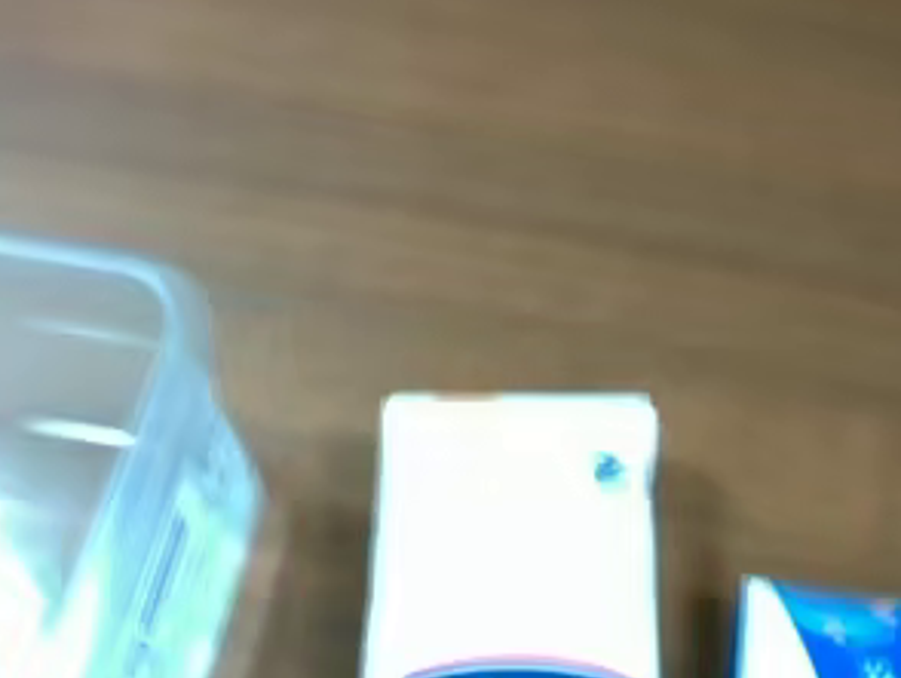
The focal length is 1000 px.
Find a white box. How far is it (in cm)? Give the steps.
Pixel: (513, 578)
Edge pixels: (369, 584), (657, 584)
Size in the image = 657 − 369 = 288 px
Real size ≈ 8.1 cm
Depth = focal length × real size / size in the image = 1000 × 8.1 / 288 = 28.1 cm
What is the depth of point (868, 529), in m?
0.330
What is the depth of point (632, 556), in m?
0.281
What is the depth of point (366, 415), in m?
0.343
